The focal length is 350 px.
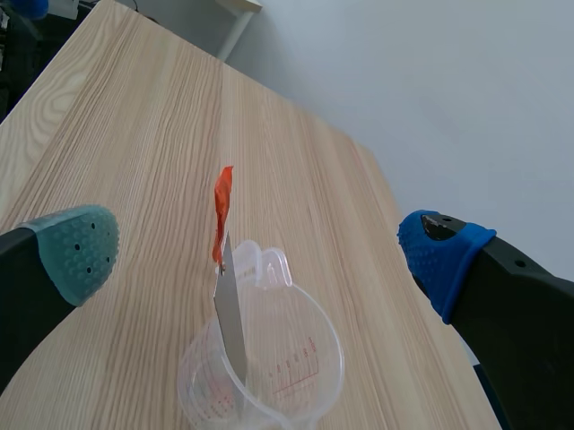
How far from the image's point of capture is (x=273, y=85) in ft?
3.750

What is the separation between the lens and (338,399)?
321 mm

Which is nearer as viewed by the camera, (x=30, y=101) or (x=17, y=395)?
(x=17, y=395)

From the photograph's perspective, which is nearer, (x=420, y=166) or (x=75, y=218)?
(x=75, y=218)

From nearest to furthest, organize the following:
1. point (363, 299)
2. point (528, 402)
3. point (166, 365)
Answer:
1. point (528, 402)
2. point (166, 365)
3. point (363, 299)

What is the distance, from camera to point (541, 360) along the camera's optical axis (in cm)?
6.7

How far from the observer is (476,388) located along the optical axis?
18.36 inches

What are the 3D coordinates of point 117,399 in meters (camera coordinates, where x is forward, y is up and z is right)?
(0.220, -0.119, -0.112)

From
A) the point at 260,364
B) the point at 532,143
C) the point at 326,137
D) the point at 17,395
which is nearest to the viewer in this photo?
the point at 17,395

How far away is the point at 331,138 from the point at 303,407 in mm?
587

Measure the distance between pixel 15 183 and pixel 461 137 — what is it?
931 millimetres

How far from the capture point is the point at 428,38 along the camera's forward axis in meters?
0.882

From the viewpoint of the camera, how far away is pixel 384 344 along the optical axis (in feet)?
1.346

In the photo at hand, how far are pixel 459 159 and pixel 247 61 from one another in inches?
29.14

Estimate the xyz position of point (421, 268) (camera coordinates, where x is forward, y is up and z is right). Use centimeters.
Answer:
(10.4, -1.6, 3.8)

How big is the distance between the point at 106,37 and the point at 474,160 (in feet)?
2.806

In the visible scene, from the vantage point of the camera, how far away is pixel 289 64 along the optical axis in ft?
3.593

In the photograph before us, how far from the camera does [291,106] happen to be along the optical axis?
70.7cm

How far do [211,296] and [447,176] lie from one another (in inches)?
32.60

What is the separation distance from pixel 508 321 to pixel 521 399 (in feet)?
0.052

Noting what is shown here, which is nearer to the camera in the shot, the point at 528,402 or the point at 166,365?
the point at 528,402

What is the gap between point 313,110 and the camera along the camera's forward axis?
1098mm

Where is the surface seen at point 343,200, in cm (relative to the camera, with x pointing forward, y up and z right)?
(58.4, 2.1, 8.5)
